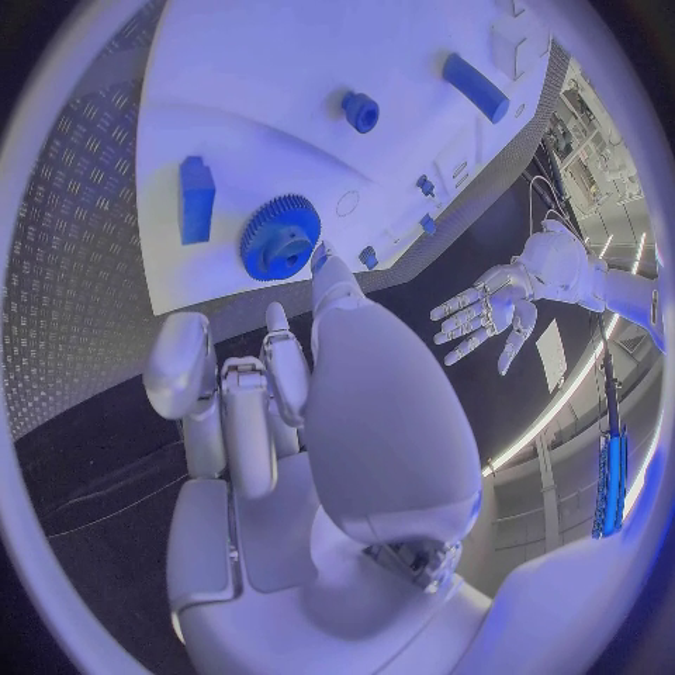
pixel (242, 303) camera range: 17.9 cm
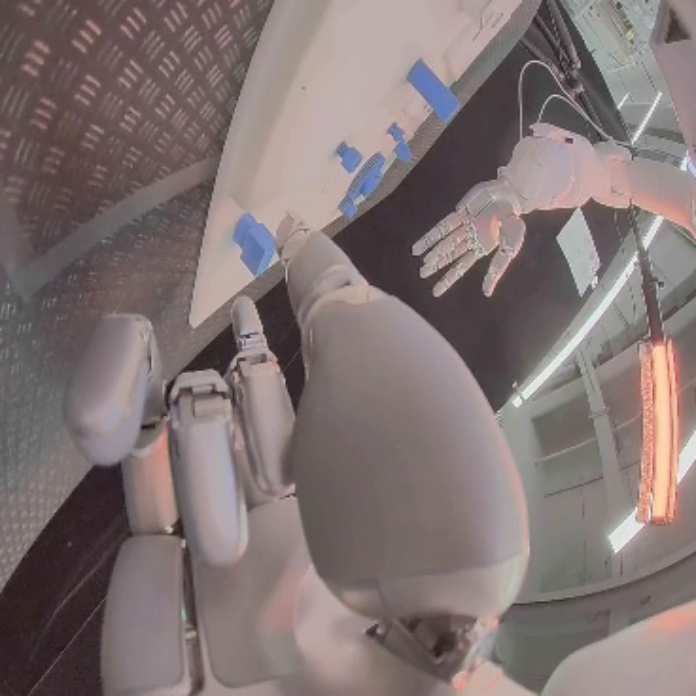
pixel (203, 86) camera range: 5.7 cm
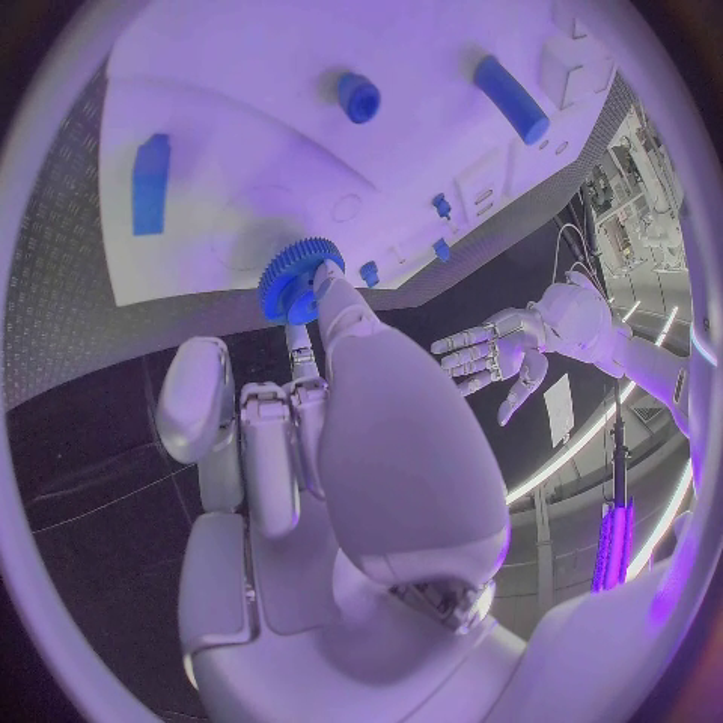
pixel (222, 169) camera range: 6.5 cm
